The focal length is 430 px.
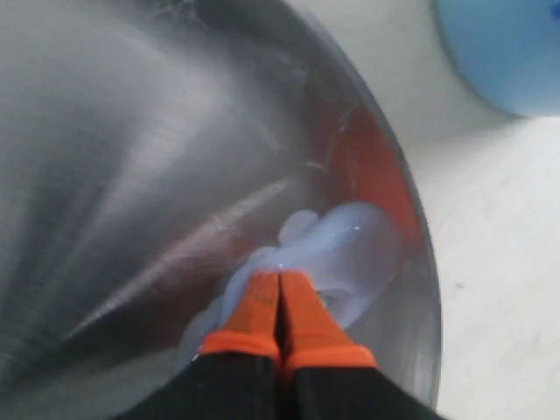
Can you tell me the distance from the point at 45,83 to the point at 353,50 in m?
0.079

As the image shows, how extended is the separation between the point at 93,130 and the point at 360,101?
0.070 m

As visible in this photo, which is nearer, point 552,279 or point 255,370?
point 255,370

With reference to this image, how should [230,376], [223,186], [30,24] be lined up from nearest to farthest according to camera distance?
[230,376] → [30,24] → [223,186]

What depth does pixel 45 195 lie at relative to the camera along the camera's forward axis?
0.324 feet

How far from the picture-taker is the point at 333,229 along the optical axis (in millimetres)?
122

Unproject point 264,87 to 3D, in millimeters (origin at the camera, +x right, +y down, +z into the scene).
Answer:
(-4, -27, 112)

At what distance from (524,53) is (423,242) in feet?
0.192

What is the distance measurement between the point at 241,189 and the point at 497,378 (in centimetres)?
12.8

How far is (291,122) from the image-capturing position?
11.6 cm

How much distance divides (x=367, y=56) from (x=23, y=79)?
0.287 ft

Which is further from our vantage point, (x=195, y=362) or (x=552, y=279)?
(x=552, y=279)

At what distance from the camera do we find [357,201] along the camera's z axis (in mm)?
124

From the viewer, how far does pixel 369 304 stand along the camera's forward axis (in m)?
0.131

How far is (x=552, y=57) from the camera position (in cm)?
11.0

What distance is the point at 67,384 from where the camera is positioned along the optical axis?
0.351ft

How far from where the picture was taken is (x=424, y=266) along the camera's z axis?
0.434 ft

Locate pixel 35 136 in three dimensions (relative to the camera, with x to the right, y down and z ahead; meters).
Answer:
(-0.054, -0.012, 0.096)

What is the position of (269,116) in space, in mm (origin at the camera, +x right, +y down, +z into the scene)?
(-2, -20, 114)

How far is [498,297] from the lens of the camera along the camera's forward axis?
0.160 m

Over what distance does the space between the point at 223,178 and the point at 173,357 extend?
0.162ft

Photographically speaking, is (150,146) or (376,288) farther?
(376,288)

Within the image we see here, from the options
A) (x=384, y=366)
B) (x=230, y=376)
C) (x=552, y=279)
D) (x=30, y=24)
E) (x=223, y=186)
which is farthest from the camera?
(x=552, y=279)
